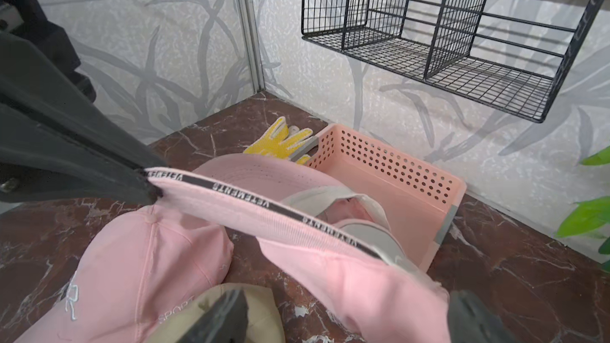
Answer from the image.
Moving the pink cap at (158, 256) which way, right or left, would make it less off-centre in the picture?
Right
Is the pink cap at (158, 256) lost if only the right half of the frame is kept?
Yes
